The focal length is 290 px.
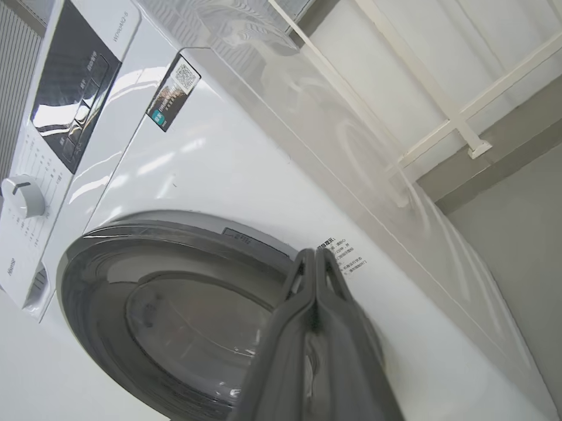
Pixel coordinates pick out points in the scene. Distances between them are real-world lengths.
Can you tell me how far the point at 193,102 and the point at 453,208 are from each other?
92.2cm

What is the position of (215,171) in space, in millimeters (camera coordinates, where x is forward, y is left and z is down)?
(271, 61, -36)

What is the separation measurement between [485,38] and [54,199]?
109.8 centimetres

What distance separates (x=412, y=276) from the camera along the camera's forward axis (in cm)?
28.1

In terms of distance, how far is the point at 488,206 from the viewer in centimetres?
79.3

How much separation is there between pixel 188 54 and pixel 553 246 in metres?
0.775

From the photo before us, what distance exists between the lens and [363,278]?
0.941 ft

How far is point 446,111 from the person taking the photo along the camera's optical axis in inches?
33.84

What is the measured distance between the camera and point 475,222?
2.616ft

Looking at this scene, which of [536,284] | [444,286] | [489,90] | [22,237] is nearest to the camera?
[444,286]

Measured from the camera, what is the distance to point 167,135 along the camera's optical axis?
0.267m

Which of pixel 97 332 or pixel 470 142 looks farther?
pixel 470 142

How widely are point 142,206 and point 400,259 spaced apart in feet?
0.903

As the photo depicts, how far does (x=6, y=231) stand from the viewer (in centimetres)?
43.0

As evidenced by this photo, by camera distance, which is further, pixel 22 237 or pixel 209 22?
pixel 22 237

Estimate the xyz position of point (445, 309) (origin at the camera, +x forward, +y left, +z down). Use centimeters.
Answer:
(29.2, -17.5, 10.6)

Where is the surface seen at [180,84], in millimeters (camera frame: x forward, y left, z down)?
(242, 83, -104)

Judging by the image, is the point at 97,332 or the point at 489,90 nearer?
the point at 97,332

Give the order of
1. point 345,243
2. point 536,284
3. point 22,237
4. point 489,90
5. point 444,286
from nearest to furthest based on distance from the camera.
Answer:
point 345,243
point 444,286
point 22,237
point 536,284
point 489,90

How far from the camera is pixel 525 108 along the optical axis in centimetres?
85.2

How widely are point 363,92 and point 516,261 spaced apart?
2.168 feet

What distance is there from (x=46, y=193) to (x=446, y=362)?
515 mm

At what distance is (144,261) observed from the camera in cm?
32.5
